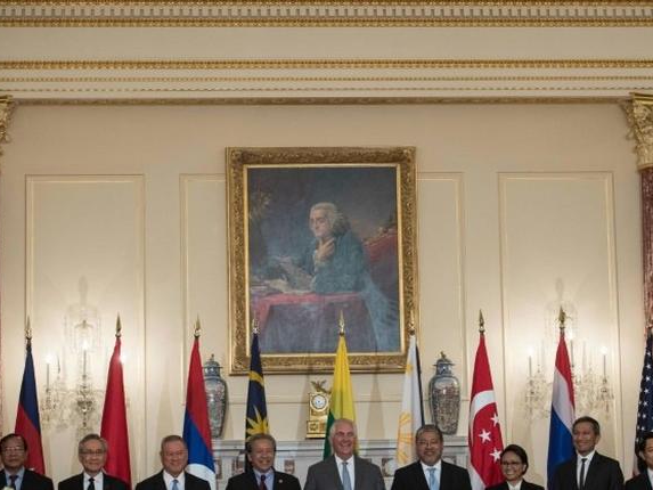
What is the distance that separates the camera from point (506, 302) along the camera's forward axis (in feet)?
44.9

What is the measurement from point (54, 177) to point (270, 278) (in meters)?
2.09

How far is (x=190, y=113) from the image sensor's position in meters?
13.8

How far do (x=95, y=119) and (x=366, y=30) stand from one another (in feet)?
8.24

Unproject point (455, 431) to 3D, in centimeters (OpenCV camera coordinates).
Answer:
(109, 158, 1328)

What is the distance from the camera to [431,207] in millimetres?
13794

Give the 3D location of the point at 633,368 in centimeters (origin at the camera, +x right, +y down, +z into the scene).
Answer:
(268, 108, 1366)

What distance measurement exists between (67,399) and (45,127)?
7.90ft

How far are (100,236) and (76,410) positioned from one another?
1530mm

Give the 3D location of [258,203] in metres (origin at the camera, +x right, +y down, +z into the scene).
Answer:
(-0.60, -0.36, 13.70)

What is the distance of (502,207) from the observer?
13825mm

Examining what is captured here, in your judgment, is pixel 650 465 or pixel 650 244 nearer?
pixel 650 465

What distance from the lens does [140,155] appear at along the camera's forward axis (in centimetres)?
1378

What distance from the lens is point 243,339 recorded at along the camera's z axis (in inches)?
531

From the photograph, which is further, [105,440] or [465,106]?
[465,106]

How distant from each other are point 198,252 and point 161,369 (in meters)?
1.07

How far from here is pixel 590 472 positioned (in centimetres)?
1089

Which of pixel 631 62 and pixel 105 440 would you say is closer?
pixel 105 440

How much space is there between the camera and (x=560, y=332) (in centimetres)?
1337

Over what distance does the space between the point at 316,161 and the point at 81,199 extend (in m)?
2.08

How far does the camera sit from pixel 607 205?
45.5ft
